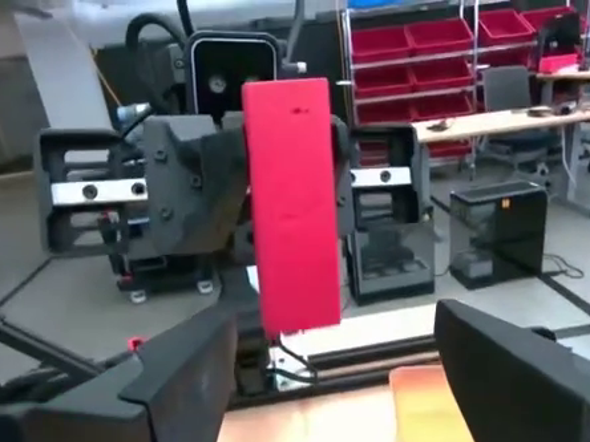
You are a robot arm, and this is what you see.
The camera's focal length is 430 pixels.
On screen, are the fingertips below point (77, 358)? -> No.
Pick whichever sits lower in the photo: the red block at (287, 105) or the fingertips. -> The fingertips.
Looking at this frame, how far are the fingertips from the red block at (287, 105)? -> Approximately 5.6 cm.
